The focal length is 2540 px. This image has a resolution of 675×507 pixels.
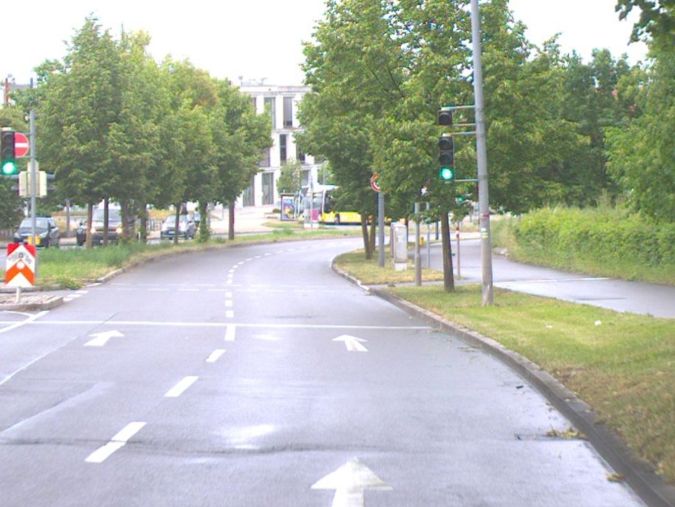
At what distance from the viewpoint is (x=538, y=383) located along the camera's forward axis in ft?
81.6

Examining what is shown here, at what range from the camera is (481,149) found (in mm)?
51331

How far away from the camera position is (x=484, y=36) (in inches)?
2089

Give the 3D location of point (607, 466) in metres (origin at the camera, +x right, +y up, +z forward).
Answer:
(1.74, -1.37, 16.41)

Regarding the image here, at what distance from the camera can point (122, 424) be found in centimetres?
1890

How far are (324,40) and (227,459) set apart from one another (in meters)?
38.5

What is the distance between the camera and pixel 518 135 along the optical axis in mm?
52568

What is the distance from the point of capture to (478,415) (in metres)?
20.7

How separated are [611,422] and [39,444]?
421cm

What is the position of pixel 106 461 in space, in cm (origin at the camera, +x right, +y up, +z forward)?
(-149, -133, 1641)

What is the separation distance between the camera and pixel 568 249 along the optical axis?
76.9 meters

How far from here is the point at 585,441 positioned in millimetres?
18367

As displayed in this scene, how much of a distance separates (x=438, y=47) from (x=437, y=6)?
0.94m

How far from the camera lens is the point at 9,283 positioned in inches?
1844

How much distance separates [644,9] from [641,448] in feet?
9.78

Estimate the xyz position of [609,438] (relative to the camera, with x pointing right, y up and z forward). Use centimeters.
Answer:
(199, -134, 1854)
